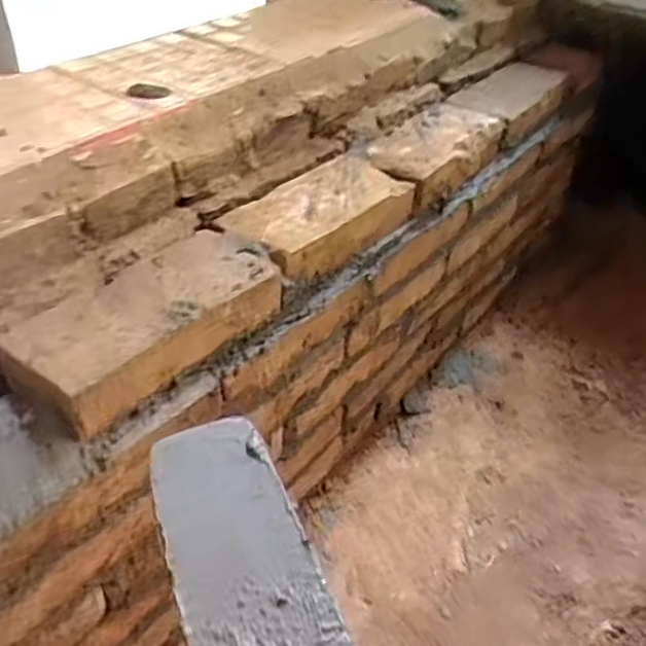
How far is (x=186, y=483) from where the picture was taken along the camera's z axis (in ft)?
1.141

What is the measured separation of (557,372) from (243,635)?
0.989 m

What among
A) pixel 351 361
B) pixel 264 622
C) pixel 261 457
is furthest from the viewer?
pixel 351 361

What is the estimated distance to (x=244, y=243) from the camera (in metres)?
0.683

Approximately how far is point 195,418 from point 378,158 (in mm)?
448

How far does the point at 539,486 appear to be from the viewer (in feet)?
3.256

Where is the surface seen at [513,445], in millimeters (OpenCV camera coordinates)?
(293, 189, 1037)

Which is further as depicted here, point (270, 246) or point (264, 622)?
point (270, 246)

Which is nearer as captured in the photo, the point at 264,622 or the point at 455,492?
the point at 264,622

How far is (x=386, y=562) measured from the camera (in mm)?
864

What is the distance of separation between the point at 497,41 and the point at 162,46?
608 millimetres

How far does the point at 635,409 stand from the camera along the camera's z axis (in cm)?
110.2

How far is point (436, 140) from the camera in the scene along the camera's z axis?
0.912 m

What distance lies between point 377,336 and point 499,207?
376 mm

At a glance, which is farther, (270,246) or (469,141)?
(469,141)

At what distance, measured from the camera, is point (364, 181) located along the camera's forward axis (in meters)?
0.803

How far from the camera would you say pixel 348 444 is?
971 millimetres

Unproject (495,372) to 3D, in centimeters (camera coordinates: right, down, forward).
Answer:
(29.6, 8.6, 116.0)

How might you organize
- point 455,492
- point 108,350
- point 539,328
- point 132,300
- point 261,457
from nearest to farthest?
point 261,457 → point 108,350 → point 132,300 → point 455,492 → point 539,328

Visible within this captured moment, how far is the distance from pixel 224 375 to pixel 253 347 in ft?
0.139

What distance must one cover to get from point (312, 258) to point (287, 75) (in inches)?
10.87

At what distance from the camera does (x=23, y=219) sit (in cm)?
57.8

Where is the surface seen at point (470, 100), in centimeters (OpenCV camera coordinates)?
(23.1, -34.8, 105.4)
